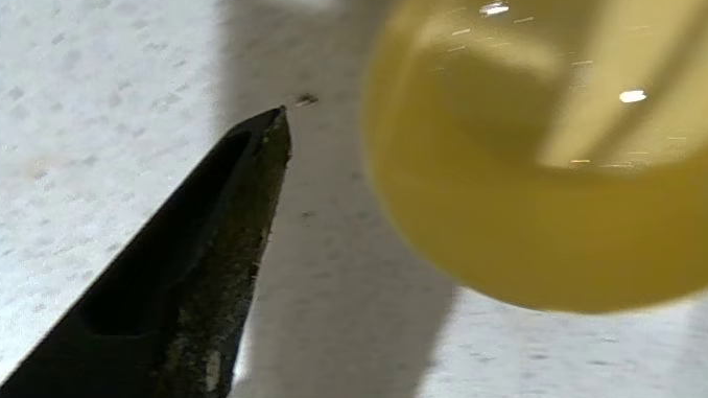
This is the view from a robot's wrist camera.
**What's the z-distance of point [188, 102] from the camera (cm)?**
21.3

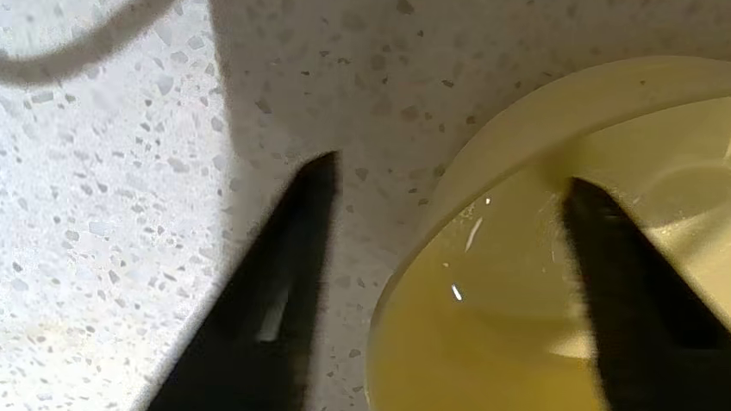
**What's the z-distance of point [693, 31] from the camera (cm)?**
11.7

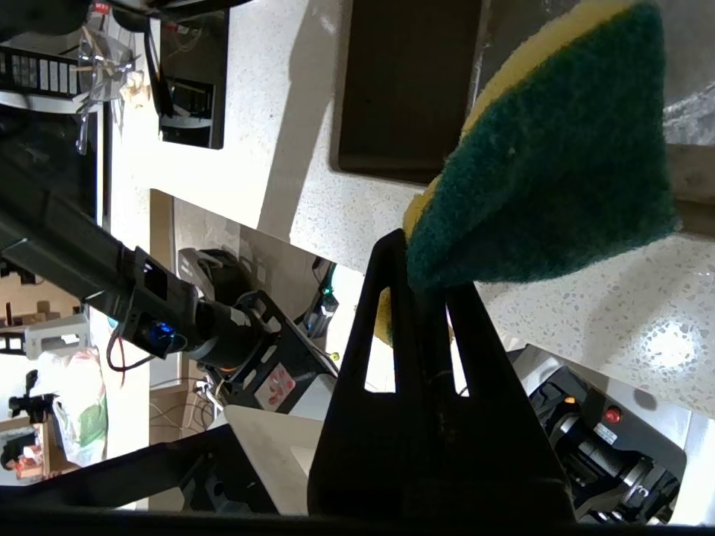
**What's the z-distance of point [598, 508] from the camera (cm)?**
92.7

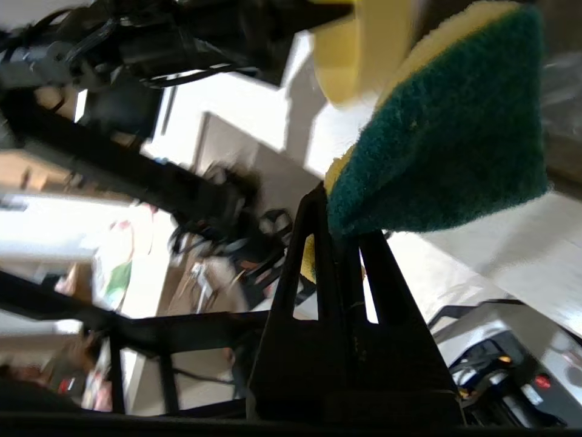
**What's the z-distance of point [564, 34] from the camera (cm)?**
52.8

